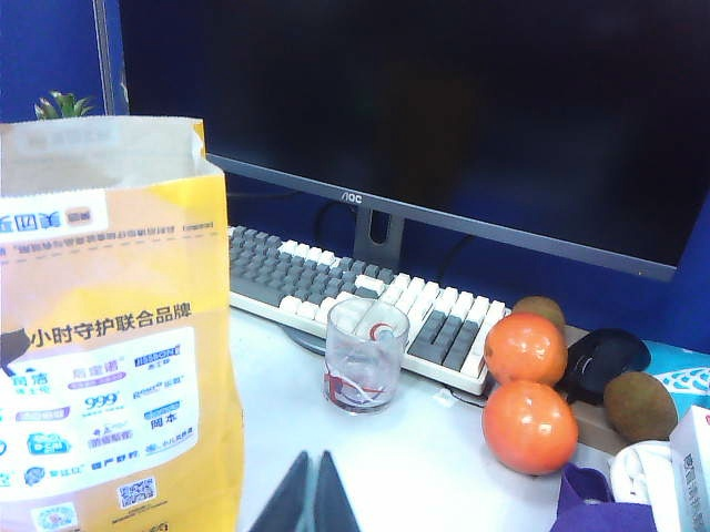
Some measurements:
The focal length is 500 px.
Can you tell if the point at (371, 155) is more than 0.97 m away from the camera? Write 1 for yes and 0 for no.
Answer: 0
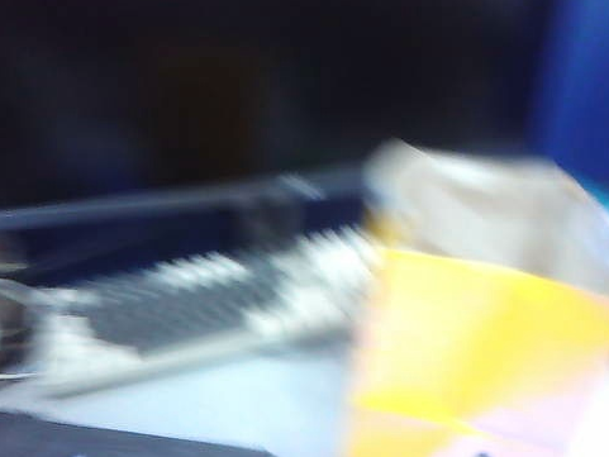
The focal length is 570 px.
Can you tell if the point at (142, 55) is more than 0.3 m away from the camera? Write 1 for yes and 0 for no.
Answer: 1
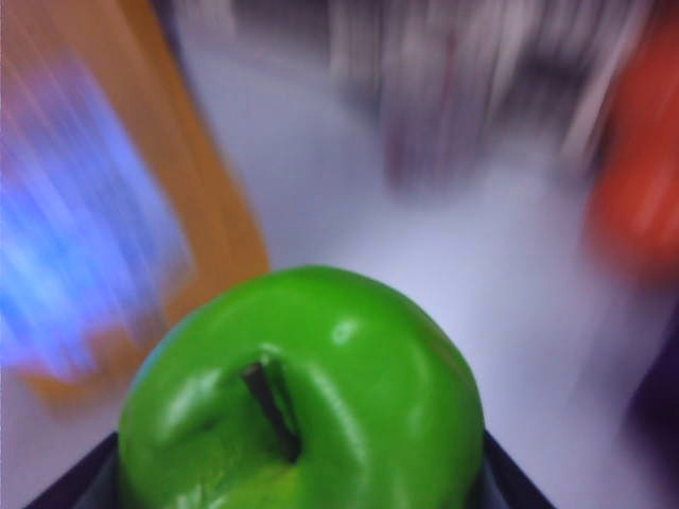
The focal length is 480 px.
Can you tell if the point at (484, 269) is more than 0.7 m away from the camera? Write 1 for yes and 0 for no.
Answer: 0
